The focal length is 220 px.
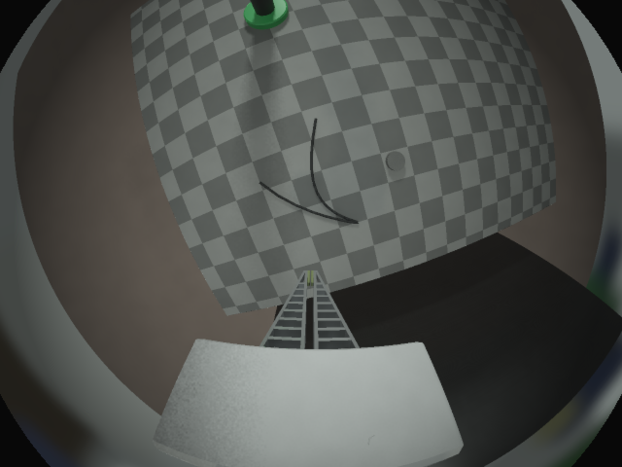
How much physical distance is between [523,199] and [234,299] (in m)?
0.820

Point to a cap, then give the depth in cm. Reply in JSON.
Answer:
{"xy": [395, 161], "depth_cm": 37.1}

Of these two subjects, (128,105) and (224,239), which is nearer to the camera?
(224,239)

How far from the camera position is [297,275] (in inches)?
18.32

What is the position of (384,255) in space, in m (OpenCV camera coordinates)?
(0.157, 0.047, 0.447)

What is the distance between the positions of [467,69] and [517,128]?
0.207m

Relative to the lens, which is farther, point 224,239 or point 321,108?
point 224,239

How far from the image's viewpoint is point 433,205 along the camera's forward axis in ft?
1.341

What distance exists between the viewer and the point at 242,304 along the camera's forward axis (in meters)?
0.496

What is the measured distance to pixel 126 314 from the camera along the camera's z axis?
1.573m

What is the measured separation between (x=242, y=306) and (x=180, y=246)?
107.7cm

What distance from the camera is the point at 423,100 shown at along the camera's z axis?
1.104 ft

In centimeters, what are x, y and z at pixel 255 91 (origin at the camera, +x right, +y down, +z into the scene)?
(-10.5, -26.6, 34.0)

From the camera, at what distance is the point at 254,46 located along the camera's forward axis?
0.305 m

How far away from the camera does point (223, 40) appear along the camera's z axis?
11.62 inches

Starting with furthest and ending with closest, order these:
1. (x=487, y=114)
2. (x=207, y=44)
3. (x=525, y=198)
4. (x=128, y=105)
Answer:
(x=128, y=105) → (x=525, y=198) → (x=487, y=114) → (x=207, y=44)

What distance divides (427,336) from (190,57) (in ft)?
2.987

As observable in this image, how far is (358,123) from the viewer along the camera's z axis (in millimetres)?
360
